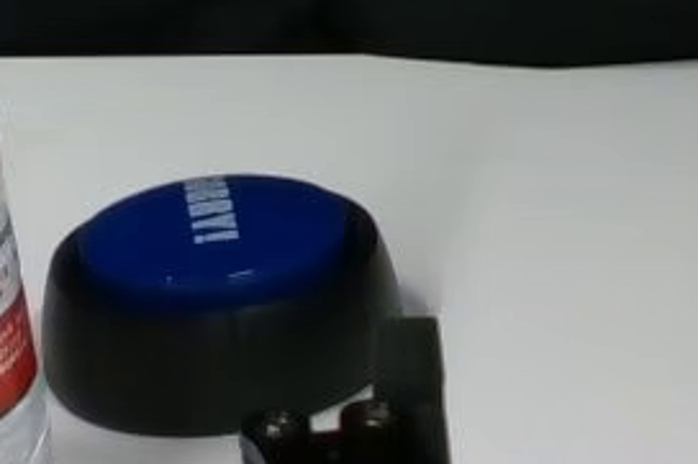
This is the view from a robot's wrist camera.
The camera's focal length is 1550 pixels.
depth to the button located at 224,298:
34.1 centimetres.
object width the button located at 224,298:
8.2 centimetres.
